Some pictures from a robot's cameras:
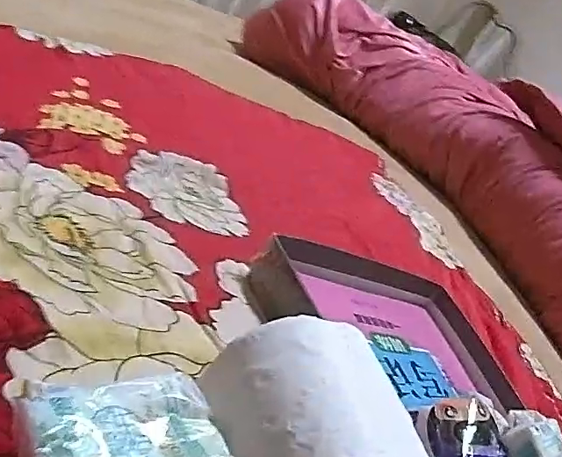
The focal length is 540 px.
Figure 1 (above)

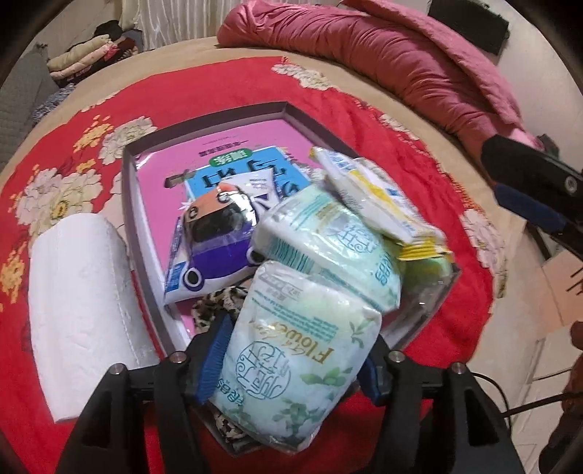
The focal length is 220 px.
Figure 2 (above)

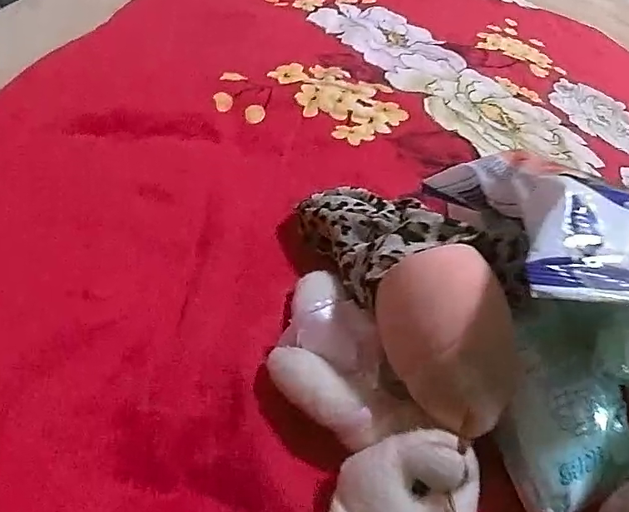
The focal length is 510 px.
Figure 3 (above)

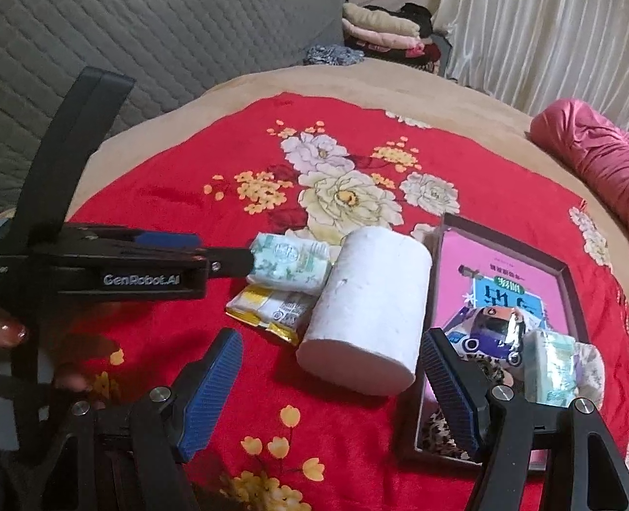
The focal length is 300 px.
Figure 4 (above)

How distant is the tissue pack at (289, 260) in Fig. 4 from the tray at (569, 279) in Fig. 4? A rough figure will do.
approximately 390 millimeters

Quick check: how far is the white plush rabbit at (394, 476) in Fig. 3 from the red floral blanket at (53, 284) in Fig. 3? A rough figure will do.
approximately 147 millimeters

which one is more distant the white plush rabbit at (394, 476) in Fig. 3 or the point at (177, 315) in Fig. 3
the point at (177, 315) in Fig. 3

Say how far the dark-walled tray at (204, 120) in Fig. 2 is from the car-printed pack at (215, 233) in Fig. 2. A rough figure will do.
approximately 193 millimeters

